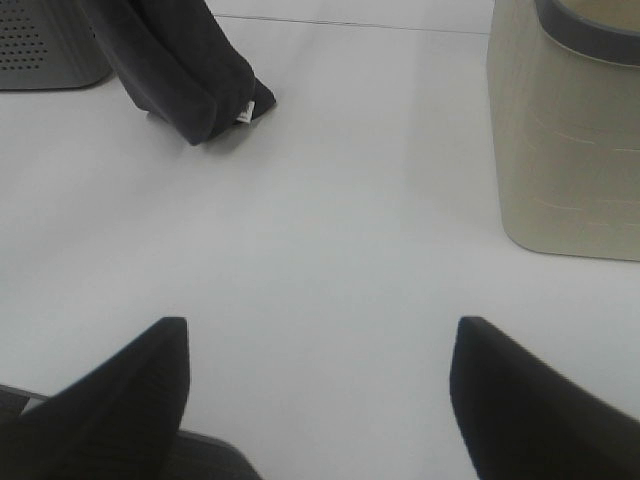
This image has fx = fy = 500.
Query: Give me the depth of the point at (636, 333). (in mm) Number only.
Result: 372
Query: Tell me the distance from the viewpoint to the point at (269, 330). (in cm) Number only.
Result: 38.6
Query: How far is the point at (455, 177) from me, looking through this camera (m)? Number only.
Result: 0.483
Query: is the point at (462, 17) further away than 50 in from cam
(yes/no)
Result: no
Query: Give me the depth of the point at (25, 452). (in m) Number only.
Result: 0.065
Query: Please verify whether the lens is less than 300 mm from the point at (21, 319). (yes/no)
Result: no
